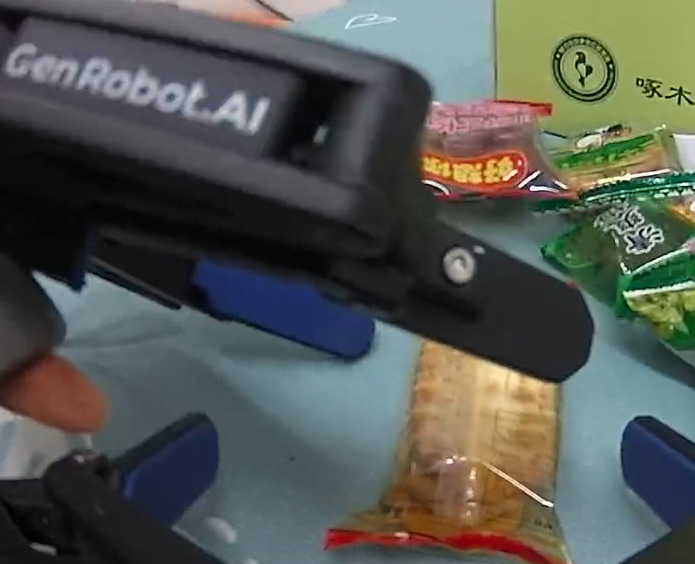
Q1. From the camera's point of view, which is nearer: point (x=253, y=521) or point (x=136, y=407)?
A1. point (x=253, y=521)

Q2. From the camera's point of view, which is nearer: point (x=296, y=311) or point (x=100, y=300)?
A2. point (x=296, y=311)

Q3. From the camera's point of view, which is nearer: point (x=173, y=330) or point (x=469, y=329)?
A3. point (x=469, y=329)

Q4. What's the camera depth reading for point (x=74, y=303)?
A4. about 24.8 centimetres

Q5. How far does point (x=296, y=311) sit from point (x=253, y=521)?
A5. about 6.4 centimetres

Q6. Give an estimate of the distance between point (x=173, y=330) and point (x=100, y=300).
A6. about 4.6 centimetres

